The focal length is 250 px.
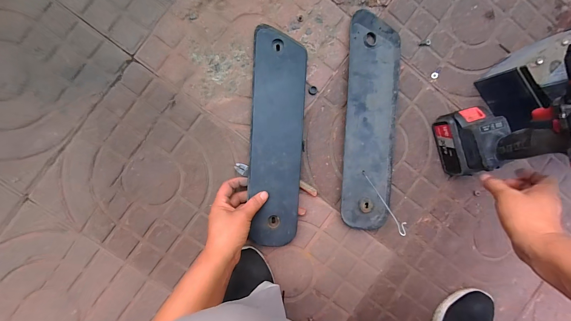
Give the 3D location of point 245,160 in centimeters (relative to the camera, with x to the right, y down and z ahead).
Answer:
(-7.2, 0.0, 45.5)

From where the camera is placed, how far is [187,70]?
443 mm

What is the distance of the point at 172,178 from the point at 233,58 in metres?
0.24

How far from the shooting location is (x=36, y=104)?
0.43 m

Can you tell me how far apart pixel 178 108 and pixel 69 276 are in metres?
0.34

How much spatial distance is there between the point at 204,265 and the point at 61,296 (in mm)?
318

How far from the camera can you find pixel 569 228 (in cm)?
50.8

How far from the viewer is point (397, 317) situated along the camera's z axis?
48.8 cm

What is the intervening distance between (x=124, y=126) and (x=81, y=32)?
0.18 m

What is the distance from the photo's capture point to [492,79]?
447 millimetres

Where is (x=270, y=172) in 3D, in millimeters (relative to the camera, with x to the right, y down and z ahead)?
(-25, 20, 424)

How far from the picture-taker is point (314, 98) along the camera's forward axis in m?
0.46

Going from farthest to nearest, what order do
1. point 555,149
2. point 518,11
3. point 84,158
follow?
point 518,11, point 84,158, point 555,149

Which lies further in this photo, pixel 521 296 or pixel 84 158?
pixel 521 296

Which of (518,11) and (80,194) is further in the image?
(518,11)

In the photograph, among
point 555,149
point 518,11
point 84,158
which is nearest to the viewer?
point 555,149

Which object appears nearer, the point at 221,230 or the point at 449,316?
the point at 221,230

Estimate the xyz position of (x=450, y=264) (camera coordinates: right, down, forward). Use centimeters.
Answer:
(32.8, 20.6, 49.7)

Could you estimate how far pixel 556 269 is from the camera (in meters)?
0.26

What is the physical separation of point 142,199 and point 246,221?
0.679 feet

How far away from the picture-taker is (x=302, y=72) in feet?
1.42

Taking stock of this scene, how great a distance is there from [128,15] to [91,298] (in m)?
0.50

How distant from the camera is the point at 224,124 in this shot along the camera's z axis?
17.60 inches
